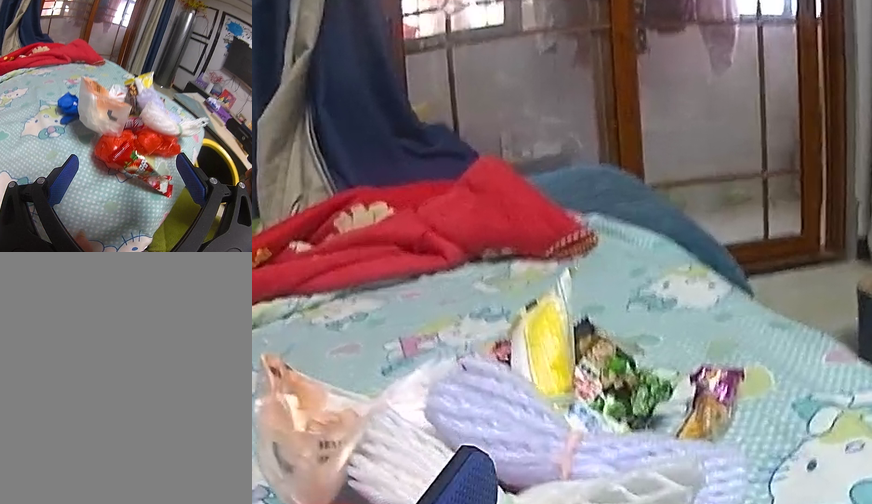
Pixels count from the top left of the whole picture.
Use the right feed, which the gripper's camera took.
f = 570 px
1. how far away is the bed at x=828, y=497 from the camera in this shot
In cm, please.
Roughly 23.0 cm from the viewpoint.
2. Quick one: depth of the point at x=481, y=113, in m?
It's roughly 1.922 m from the lens.
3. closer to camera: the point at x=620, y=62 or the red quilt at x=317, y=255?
The red quilt at x=317, y=255 sits closer.
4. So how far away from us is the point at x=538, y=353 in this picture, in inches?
Somewhere near 11.7 in.
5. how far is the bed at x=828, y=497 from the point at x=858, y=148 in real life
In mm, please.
Looks like 2008 mm.
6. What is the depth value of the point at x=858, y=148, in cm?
About 190.9 cm from the camera.
